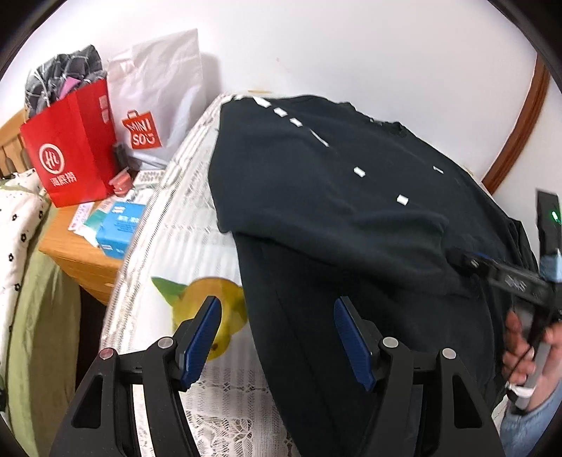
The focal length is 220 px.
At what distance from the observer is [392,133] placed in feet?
1.330

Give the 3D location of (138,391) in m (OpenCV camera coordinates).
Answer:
(-0.091, 0.097, 0.094)

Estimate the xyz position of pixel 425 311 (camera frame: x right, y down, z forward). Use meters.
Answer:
(0.134, 0.061, 0.154)

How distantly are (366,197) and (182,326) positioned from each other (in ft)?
0.703

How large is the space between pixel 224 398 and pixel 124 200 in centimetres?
44.8

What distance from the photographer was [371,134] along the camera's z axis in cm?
34.1

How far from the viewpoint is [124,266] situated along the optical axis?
0.147 meters

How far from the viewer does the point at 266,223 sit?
0.161 meters

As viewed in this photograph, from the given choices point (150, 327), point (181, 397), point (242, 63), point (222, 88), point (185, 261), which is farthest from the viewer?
point (222, 88)

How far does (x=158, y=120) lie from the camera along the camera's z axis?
33.4 centimetres

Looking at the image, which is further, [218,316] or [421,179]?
[421,179]

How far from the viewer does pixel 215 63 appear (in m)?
0.352

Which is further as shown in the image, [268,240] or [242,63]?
[242,63]

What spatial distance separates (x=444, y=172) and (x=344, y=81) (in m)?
0.313

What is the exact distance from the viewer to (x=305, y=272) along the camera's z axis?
6.18 inches

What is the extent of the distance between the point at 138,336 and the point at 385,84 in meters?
0.643

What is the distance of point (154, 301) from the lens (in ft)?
0.434

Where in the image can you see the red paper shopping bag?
(70, 147)
